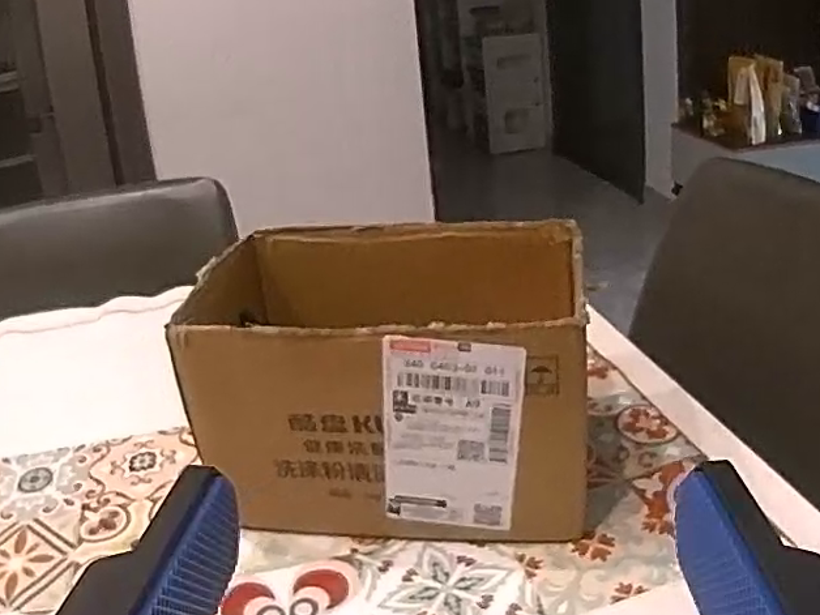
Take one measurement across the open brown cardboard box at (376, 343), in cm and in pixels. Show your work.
True span ≈ 20.5 cm
Edge pixels: (374, 226), (380, 535)
Apparent span = sqrt((380 - 374)^2 + (535 - 226)^2) = 309 px
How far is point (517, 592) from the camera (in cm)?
42.6
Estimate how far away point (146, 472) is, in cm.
55.4
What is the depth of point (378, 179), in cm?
174.4
